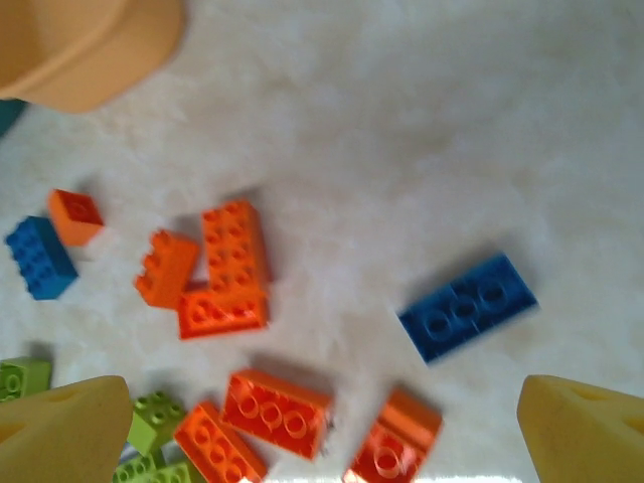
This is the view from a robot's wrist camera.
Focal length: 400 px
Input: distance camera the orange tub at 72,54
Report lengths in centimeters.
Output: 25.2 centimeters.
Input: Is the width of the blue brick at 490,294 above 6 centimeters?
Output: No.
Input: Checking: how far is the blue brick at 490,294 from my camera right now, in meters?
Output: 0.203 meters.
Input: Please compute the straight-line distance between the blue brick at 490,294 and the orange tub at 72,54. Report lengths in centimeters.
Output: 29.2 centimeters.
